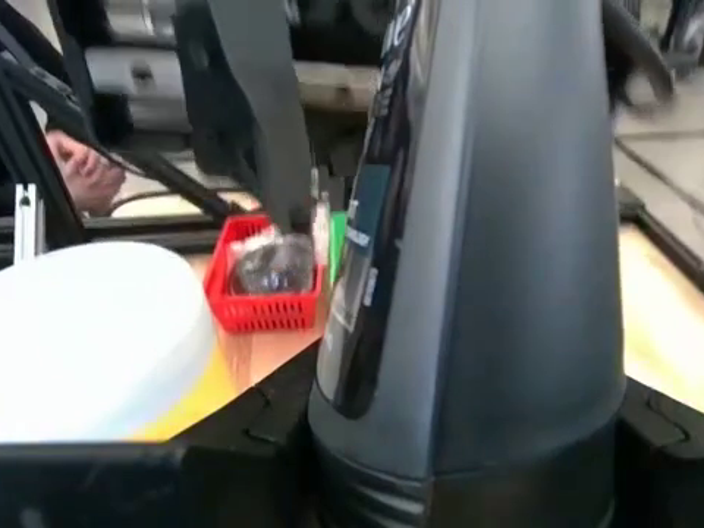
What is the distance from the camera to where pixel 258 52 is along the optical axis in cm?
12.5

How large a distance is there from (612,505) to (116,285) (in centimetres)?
20.9

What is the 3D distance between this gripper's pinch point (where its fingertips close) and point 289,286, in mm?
374

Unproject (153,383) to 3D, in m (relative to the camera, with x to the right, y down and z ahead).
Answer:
(-0.074, 0.045, 0.185)

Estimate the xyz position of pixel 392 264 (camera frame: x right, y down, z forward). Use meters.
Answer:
(0.005, 0.000, 0.060)

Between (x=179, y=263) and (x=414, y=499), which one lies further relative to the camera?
(x=179, y=263)

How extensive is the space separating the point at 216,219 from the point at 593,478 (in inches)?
22.88

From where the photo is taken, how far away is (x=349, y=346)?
0.213 feet

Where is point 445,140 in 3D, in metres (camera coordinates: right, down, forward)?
(0.011, -0.015, 0.057)

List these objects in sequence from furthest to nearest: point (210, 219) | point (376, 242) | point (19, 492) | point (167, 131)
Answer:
point (210, 219)
point (167, 131)
point (376, 242)
point (19, 492)

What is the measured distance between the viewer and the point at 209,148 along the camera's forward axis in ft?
0.499

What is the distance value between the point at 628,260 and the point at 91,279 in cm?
56.9

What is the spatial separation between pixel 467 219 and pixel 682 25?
5.542m

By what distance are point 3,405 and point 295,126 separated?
0.139m

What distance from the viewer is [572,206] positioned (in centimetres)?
5.6

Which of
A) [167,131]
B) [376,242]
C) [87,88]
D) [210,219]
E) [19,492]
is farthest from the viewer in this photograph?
[210,219]

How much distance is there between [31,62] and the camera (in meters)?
0.486

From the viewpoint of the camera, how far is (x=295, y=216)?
0.338 ft

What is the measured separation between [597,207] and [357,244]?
3.2cm

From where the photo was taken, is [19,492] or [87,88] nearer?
[19,492]

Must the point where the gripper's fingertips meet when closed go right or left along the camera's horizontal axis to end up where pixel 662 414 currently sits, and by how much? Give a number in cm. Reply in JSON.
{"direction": "right", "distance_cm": 2.4}

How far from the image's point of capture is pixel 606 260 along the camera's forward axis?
0.192 ft

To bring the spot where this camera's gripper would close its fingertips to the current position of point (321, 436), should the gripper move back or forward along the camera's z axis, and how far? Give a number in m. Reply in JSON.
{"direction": "back", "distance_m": 0.040}

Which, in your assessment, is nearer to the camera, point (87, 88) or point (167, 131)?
point (87, 88)

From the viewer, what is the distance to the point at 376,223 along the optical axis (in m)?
0.063

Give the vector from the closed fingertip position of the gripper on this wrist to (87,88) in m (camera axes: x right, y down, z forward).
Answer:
(-0.099, -0.072, 0.043)

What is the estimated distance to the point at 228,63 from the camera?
123mm
